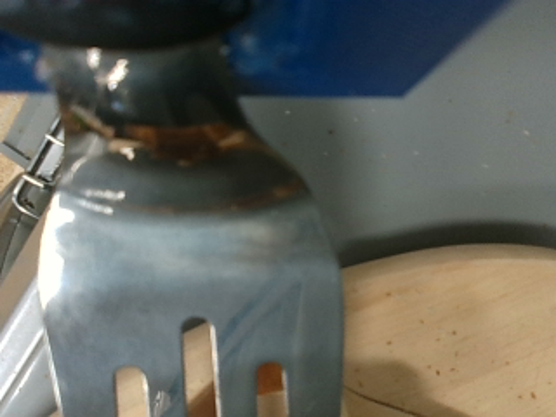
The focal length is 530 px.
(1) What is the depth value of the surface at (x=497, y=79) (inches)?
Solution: 5.0
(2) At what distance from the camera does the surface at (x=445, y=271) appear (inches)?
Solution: 4.7
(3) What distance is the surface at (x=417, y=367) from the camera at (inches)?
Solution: 5.0
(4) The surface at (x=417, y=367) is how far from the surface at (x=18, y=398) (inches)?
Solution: 4.0
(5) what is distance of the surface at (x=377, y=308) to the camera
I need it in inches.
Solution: 4.7
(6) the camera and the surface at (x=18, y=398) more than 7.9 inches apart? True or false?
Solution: False.
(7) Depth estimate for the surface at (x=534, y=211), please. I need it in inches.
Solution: 5.5
